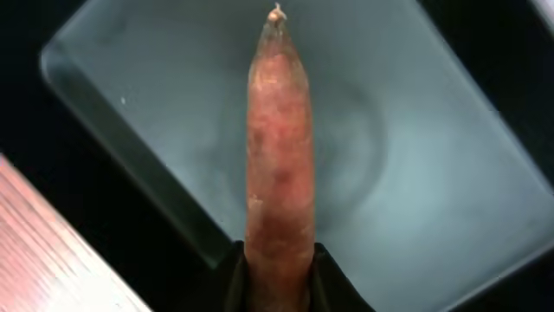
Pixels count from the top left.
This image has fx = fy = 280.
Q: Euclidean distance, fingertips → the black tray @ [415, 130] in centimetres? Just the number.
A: 10
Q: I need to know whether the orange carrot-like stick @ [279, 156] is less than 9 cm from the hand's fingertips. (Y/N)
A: Y.
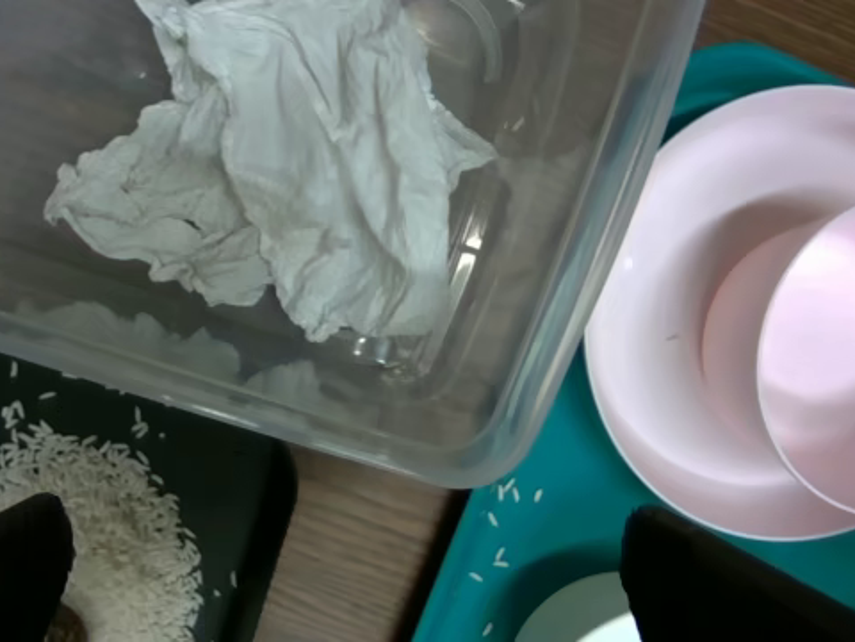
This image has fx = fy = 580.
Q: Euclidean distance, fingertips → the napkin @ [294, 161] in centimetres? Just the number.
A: 15
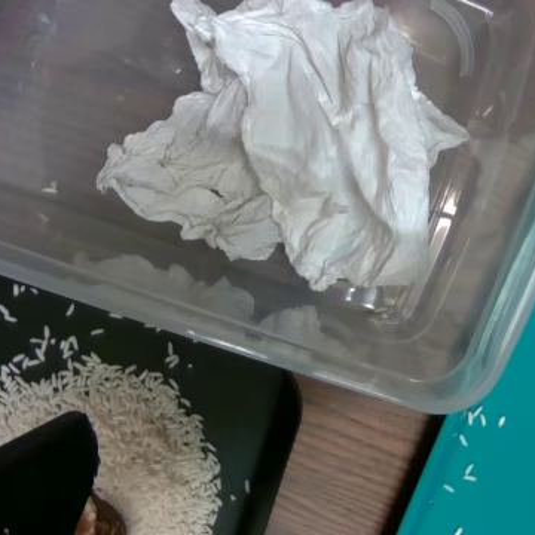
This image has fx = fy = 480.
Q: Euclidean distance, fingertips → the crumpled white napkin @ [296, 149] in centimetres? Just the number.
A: 14
